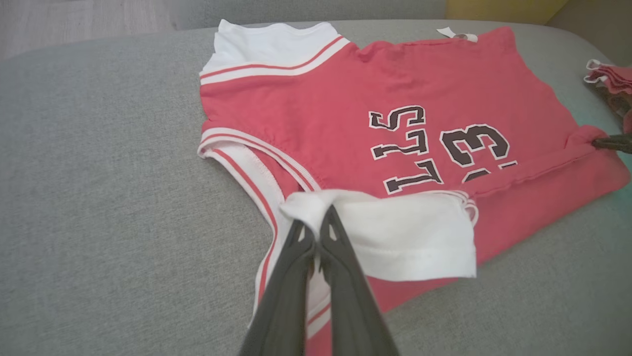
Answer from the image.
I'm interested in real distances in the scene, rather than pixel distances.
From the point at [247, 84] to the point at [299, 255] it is 0.18 metres.
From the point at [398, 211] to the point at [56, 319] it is 0.21 metres.
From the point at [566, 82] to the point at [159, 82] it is 0.54 metres.
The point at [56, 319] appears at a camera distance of 0.13 metres.
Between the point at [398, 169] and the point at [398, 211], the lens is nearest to the point at [398, 211].
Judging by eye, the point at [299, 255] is 0.08 metres from the camera.
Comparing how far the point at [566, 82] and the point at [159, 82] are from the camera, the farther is the point at [566, 82].
